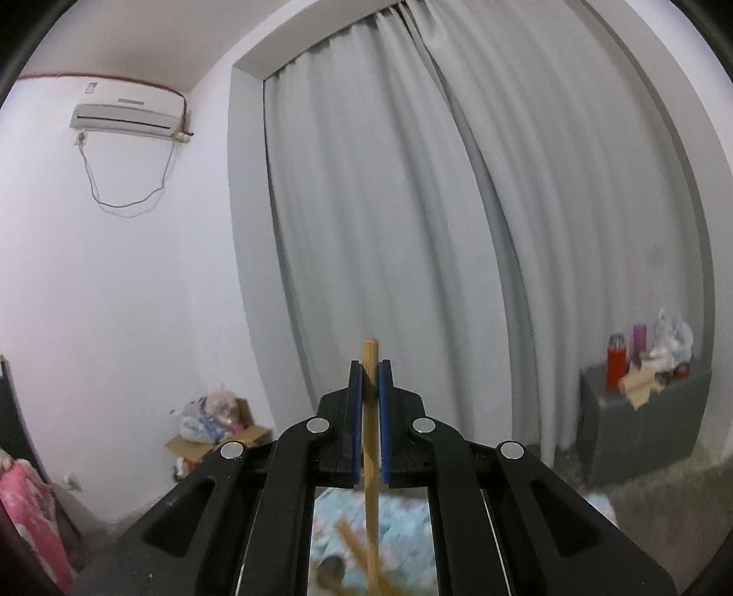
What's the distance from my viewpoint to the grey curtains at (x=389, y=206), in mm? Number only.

1066

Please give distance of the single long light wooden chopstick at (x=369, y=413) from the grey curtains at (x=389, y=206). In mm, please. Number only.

1047

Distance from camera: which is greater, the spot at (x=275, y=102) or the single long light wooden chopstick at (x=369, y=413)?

spot at (x=275, y=102)

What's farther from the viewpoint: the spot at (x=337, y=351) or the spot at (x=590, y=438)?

spot at (x=337, y=351)

